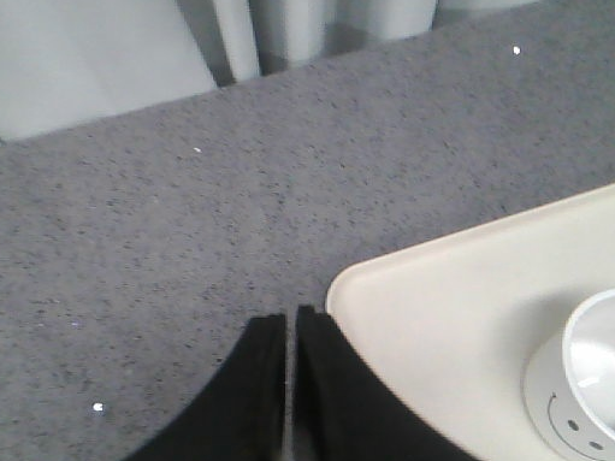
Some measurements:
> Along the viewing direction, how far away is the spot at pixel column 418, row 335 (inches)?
About 16.7 in.
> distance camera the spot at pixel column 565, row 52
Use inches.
About 21.4 in.
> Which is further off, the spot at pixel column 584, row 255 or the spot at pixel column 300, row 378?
The spot at pixel column 584, row 255.
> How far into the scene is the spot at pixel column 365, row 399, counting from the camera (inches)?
About 3.3 in.
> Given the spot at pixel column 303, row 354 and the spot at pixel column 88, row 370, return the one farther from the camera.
The spot at pixel column 88, row 370.
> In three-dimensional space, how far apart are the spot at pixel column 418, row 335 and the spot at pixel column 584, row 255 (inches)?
About 5.5 in.
